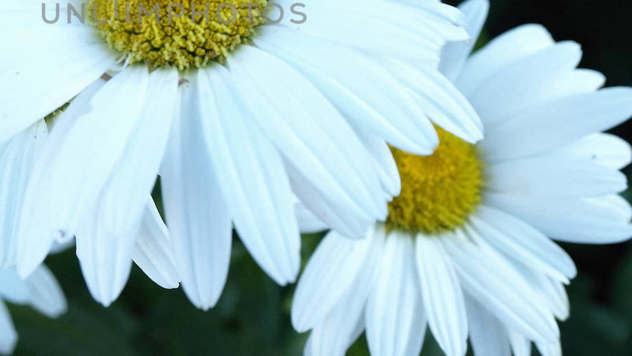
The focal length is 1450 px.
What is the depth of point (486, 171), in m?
0.245
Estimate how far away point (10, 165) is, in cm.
19.1
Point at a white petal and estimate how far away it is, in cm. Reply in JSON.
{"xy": [195, 208], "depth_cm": 18.4}
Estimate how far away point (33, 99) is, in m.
0.185
